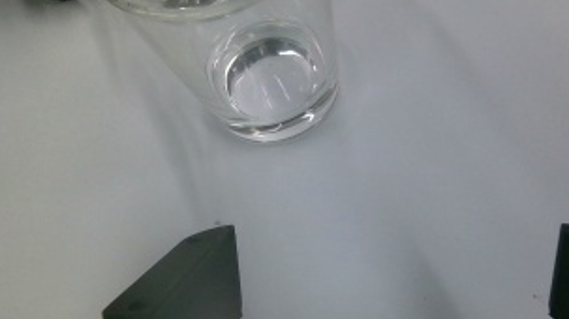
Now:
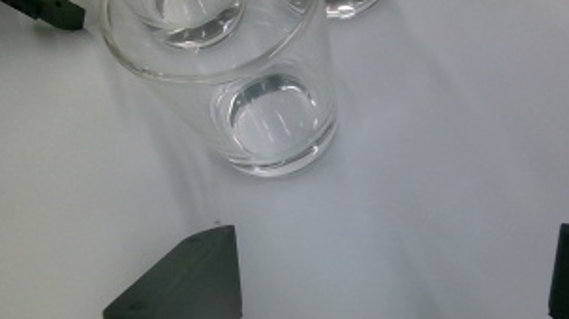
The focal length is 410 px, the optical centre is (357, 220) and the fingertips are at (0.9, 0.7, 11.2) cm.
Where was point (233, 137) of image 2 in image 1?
[231, 103]
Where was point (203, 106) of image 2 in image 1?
[198, 61]
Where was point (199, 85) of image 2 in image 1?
[191, 22]
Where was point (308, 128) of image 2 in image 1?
[308, 92]
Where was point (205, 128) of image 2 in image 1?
[199, 82]
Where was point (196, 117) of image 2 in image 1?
[189, 71]
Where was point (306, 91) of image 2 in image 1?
[307, 56]
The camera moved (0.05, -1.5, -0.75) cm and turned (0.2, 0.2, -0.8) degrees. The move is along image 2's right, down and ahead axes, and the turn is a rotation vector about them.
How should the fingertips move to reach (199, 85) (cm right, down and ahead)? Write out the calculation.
In image 1: (191, 22)
Lens distortion: small
With the camera's turn undone = (191, 22) rotated by (-0.2, -0.2, 0.8) degrees = (192, 21)
Parallax in y = 21 - 85 = -64 px
Pixels from centre = 21 - 220 = -199 px
Depth = (focal length * move down - pixels from centre * move ahead) / parallax = (410 * (-1.5) - (-199) * (-0.75)) / (-64) = (-615 - 149.25) / (-64) = -764.25 / (-64) = 11.9 cm
Right of the camera = (x - centre x) * depth / focal length = (199 - 357) * 11.9 / 410 = -4.6 cm
Down from the camera = (y - centre y) * depth / focal length = (85 - 220) * 11.9 / 410 = -3.9 cm
From the fingertips = (right, down, depth) - fingertips = (-4.6, -3.9, 11.9) - (0.9, 0.7, 11.2) = (-5.5, -4.6, 0.7) cm
If I closed now, would that point be between the fingertips? no
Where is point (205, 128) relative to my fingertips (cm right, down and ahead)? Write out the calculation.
In image 1: (199, 82)
Lens distortion: small
With the camera's turn undone = (199, 82) rotated by (-0.2, -0.2, 0.8) degrees = (199, 81)
Parallax in y = 81 - 128 = -47 px
Pixels from centre = 81 - 220 = -139 px
Depth = (focal length * move down - pixels from centre * move ahead) / parallax = (410 * (-1.5) - (-139) * (-0.75)) / (-47) = (-615 - 104.25) / (-47) = -719.25 / (-47) = 15.3 cm
Right of the camera = (x - centre x) * depth / focal length = (205 - 357) * 15.3 / 410 = -5.7 cm
Down from the camera = (y - centre y) * depth / focal length = (128 - 220) * 15.3 / 410 = -3.4 cm
From the fingertips = (right, down, depth) - fingertips = (-5.7, -3.4, 15.3) - (0.9, 0.7, 11.2) = (-6.6, -4.1, 4.1) cm
If I closed now, would that point be between the fingertips? no
